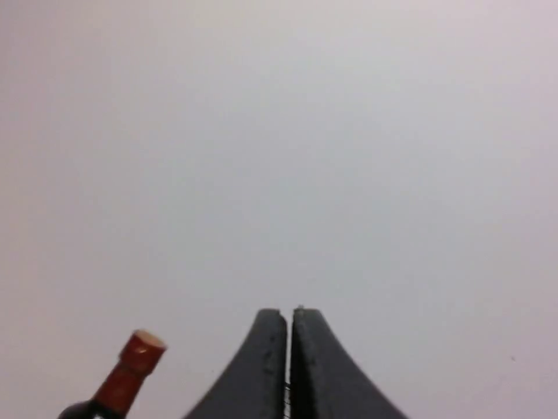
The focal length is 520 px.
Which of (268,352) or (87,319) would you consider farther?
(87,319)

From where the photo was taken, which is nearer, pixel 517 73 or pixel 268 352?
pixel 268 352

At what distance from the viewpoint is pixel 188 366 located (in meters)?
0.589

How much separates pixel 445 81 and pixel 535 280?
25.6 cm

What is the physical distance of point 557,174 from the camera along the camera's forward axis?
0.610 m

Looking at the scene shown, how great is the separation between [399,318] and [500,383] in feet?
0.471

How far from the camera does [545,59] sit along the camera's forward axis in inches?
23.75

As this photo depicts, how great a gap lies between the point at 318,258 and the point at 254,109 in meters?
0.186

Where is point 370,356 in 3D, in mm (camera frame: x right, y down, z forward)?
(106, 170, 605)

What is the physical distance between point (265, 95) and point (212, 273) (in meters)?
0.211

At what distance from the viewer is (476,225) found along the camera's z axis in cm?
61.3

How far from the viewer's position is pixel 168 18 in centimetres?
59.4

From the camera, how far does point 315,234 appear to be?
0.603m

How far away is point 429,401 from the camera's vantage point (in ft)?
2.000

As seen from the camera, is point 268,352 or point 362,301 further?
point 362,301

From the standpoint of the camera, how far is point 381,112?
606mm

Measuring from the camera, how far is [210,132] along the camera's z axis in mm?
596

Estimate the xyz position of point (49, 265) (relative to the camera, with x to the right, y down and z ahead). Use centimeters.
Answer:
(-25.0, 6.1, 57.6)

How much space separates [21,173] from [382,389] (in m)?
0.471

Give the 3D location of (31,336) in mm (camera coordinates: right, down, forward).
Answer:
(-268, 137, 572)

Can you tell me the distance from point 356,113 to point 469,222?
0.183m
